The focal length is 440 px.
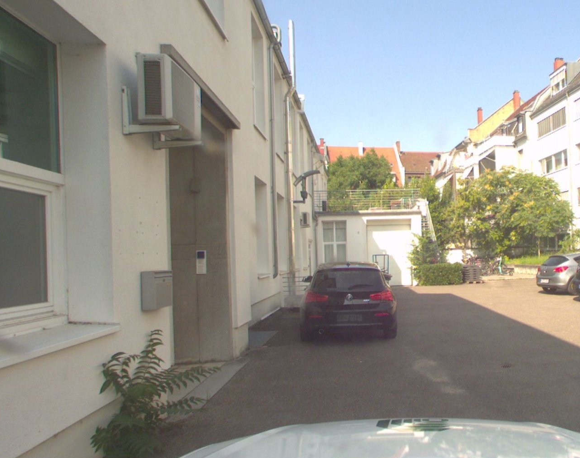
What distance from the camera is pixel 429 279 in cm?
2079

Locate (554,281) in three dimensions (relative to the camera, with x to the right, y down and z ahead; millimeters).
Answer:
(8902, 1729, 13246)

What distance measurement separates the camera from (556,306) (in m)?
10.5

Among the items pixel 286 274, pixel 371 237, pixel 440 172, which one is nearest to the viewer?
pixel 286 274

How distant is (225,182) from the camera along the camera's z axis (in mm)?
7098

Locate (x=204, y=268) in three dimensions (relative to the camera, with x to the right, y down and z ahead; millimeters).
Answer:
(-1156, 577, 6963)

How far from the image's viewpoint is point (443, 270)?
20.6 m

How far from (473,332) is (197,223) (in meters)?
5.28

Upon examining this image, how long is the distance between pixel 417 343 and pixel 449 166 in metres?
46.4

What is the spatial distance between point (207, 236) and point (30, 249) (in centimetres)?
315

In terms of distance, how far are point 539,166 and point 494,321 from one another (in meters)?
29.2

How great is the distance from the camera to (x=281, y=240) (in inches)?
597

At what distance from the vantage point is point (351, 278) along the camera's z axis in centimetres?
812

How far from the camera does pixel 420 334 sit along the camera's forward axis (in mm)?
8018

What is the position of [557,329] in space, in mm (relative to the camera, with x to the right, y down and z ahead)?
(5093, 1912, 7461)

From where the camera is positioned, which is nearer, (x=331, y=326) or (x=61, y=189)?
(x=61, y=189)

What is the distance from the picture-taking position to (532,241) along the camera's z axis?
93.2ft

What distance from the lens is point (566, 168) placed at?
2846 cm

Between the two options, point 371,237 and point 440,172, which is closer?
point 371,237

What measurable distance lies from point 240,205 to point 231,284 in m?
1.28

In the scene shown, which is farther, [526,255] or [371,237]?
[526,255]

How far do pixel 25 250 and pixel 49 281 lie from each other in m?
0.35

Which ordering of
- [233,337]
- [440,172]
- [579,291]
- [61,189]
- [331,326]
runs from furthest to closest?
1. [440,172]
2. [579,291]
3. [331,326]
4. [233,337]
5. [61,189]
